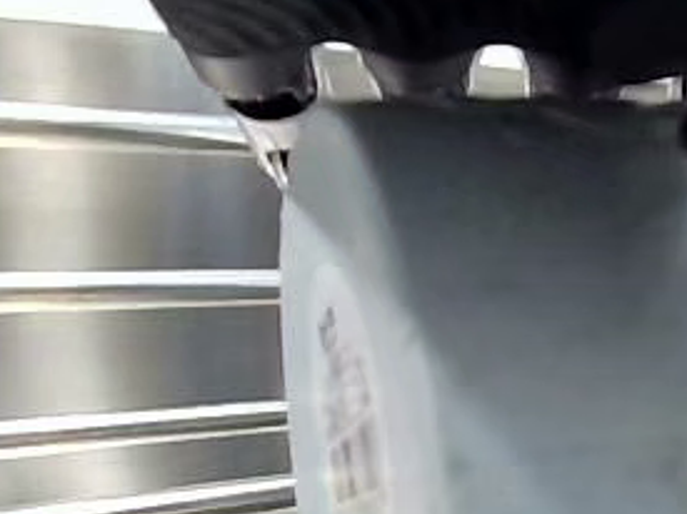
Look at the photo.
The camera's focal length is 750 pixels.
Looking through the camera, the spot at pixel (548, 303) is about 68 millimetres away.
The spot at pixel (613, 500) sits 61 millimetres from the camera.
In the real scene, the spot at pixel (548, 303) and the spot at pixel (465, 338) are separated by 8 millimetres, point to point.
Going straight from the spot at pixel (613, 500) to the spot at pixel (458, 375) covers 18 millimetres.
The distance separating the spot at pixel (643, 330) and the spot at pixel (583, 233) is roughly 11 millimetres.
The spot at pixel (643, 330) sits 67 millimetres from the camera.
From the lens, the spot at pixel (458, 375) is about 66 millimetres away.
